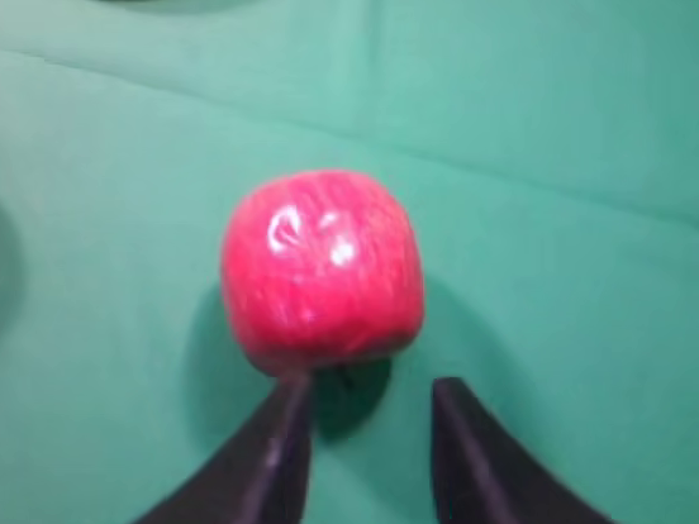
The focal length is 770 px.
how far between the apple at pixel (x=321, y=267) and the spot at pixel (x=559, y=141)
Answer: approx. 15.6 centimeters
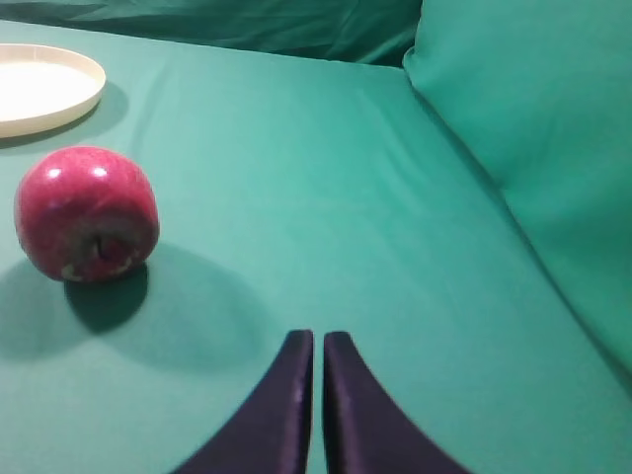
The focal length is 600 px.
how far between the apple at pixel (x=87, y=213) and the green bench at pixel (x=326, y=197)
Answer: approx. 18.7 centimeters
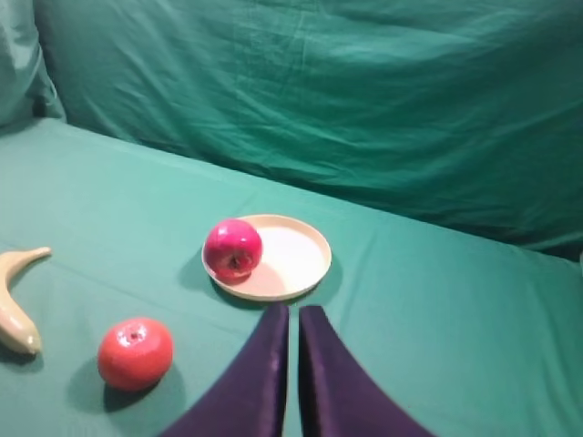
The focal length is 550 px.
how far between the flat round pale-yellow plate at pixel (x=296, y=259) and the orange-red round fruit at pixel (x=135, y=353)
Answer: approx. 24.7 centimeters
